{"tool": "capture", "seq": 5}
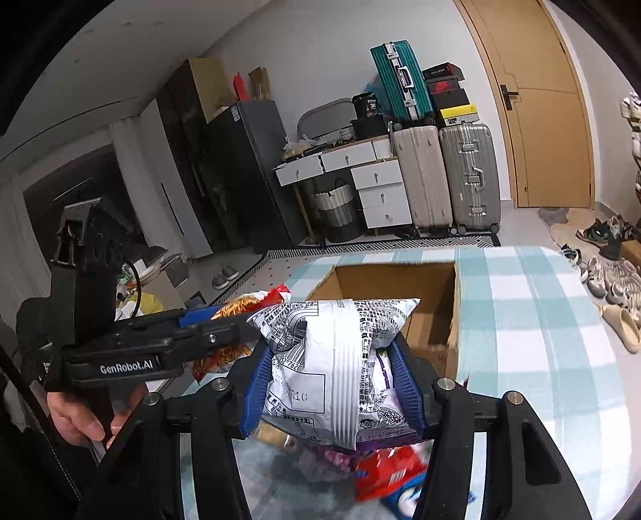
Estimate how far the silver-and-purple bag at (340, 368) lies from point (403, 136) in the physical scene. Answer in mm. Around 1656 mm.
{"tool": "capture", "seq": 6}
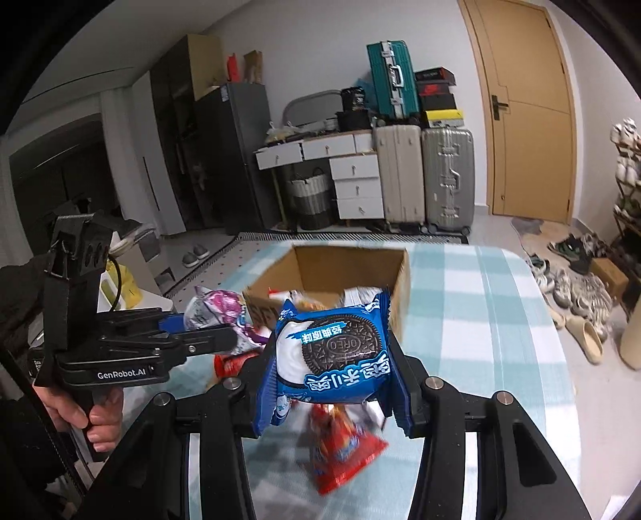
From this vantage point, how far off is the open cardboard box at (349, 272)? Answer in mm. Approximately 409 mm.
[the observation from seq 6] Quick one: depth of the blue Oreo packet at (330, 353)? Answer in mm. 99 mm.
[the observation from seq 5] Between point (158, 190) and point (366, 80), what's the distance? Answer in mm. 2988 mm or so.
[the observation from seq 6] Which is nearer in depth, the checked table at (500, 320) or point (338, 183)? The checked table at (500, 320) is nearer the lens.
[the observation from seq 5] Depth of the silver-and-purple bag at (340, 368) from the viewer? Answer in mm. Around 82 mm.
